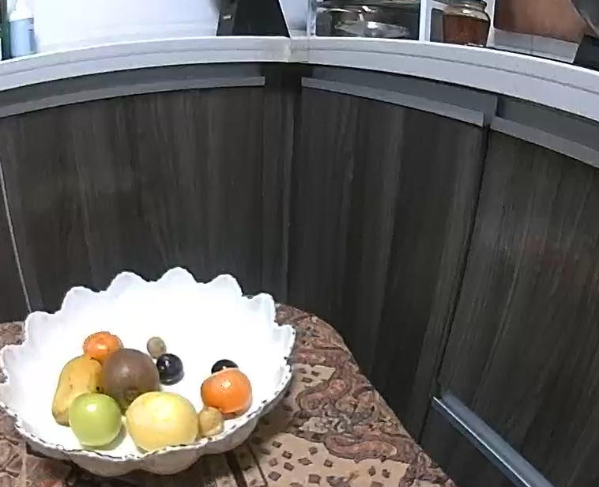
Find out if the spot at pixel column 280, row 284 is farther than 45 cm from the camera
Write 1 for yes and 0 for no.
1

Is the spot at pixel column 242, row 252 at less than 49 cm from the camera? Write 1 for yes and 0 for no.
0

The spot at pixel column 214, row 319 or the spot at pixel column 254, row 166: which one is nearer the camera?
The spot at pixel column 214, row 319

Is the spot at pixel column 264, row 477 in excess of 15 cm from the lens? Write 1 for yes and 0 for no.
1

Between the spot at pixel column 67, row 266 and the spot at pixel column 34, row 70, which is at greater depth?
The spot at pixel column 67, row 266

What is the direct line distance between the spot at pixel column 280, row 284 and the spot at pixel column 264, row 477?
53.1 cm

